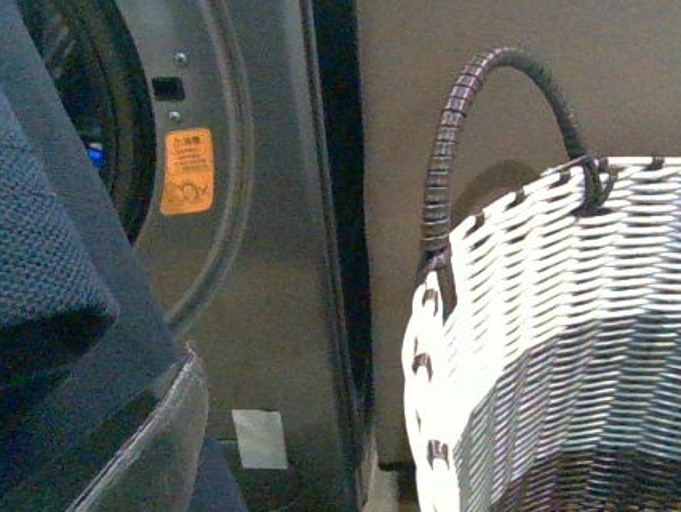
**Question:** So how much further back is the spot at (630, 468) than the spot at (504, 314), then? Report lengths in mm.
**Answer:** 136 millimeters

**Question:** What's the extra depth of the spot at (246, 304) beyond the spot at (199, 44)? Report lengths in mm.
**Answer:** 107 millimeters

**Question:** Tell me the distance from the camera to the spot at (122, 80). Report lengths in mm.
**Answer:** 410 millimeters

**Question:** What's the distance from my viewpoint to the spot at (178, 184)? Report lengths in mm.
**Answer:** 444 millimeters

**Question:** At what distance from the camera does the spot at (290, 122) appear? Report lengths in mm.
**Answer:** 408 millimeters

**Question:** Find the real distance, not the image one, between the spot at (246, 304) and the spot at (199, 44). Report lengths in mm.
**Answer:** 197 millimeters

